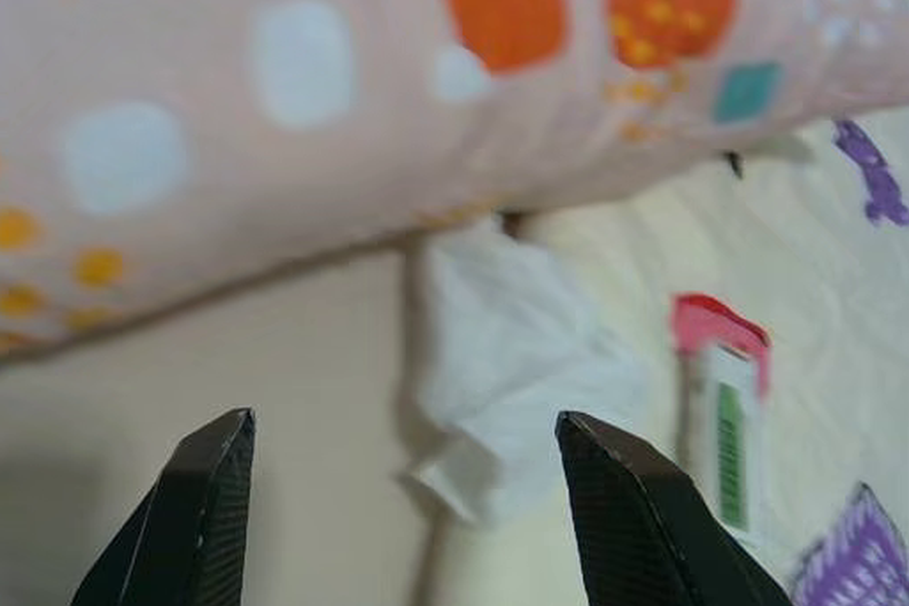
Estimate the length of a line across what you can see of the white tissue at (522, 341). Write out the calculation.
Actual size: about 9.2 cm
Edges: (425, 413), (585, 296)
Size in pixels = sqrt((585 - 425)^2 + (413 - 296)^2) = 198 px
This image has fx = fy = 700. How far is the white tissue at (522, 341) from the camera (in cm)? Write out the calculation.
Distance from the camera = focal length * actual size / size in pixels = 700 * 9.2 / 198 = 32.5 cm
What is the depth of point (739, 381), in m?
0.351
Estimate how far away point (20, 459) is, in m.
0.280
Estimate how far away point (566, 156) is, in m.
0.307
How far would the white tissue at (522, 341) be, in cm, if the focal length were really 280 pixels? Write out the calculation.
Distance from the camera = focal length * actual size / size in pixels = 280 * 9.2 / 198 = 13.0 cm
